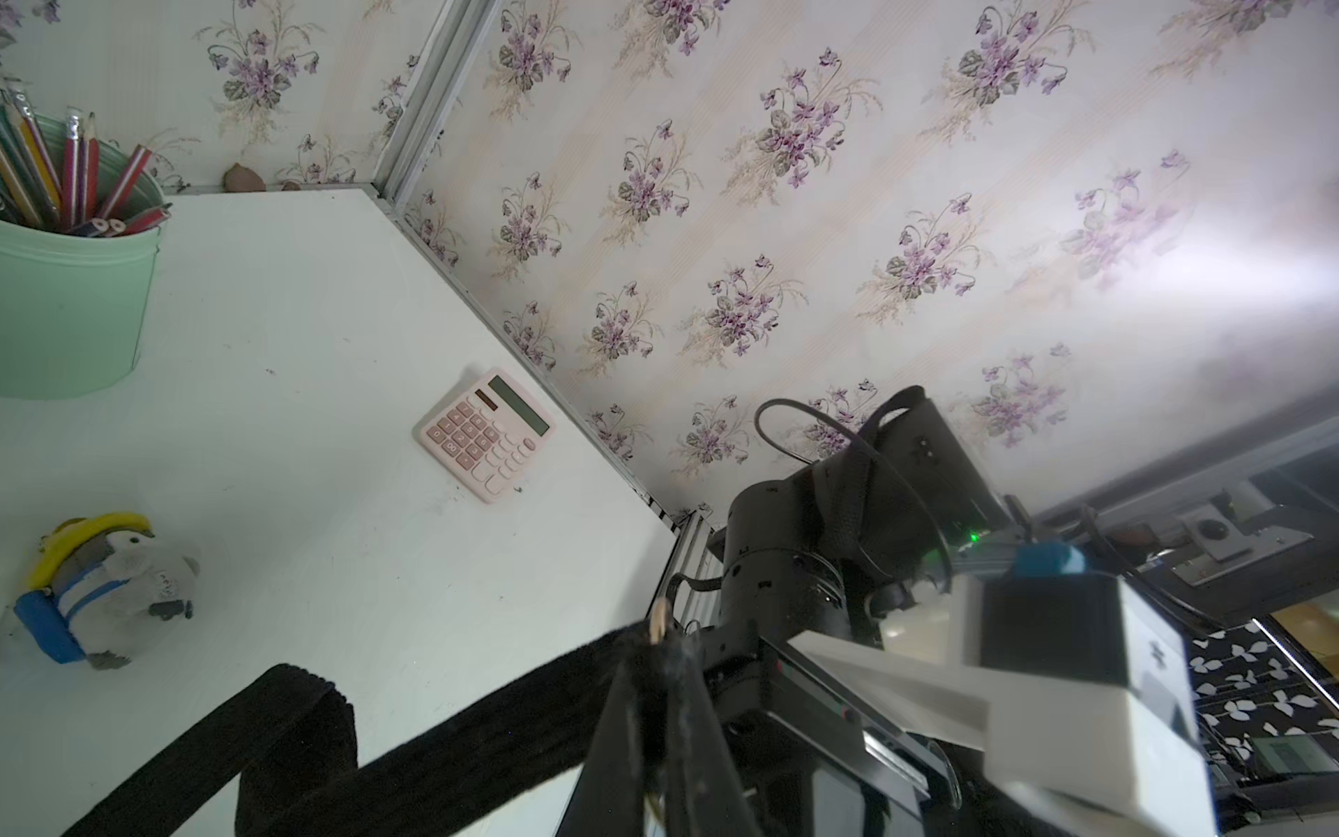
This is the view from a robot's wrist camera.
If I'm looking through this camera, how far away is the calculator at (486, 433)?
approx. 58.9 cm

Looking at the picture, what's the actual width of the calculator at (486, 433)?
approx. 12.5 cm

